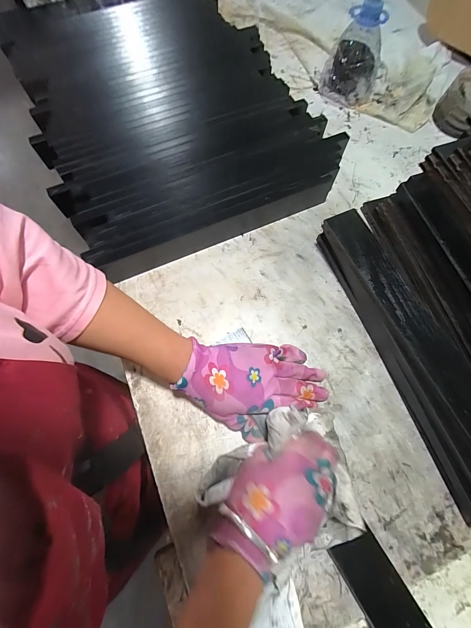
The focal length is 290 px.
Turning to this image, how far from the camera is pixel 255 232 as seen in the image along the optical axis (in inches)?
18.18

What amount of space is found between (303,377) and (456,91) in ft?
1.985

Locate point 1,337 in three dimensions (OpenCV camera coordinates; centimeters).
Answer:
(-13.9, 1.4, 17.6)

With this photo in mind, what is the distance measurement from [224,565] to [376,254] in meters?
0.366

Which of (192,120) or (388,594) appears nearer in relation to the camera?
(388,594)

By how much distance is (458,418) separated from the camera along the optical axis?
0.317m

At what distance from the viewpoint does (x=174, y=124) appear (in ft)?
1.575

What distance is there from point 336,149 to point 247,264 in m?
0.236

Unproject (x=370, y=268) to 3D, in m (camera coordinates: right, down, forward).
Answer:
(0.174, -0.060, 0.371)

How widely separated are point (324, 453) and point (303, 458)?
0.027 m

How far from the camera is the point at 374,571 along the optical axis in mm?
316

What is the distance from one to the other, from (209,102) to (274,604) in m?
0.727

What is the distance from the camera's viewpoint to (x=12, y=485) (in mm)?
158

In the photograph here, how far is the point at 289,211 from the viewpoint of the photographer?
0.458 metres

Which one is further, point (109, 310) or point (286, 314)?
point (286, 314)

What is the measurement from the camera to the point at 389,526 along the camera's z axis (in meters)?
0.336

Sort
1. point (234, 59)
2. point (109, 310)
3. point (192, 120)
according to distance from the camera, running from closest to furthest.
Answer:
point (109, 310) < point (192, 120) < point (234, 59)

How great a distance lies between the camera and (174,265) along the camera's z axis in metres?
0.438

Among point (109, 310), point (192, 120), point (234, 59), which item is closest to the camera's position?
point (109, 310)

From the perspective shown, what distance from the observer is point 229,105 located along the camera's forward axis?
534 mm

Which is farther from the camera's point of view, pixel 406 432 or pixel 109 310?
pixel 406 432

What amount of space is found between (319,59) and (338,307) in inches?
20.47

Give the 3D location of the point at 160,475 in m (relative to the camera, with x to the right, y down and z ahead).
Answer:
(-0.088, 0.188, 0.347)
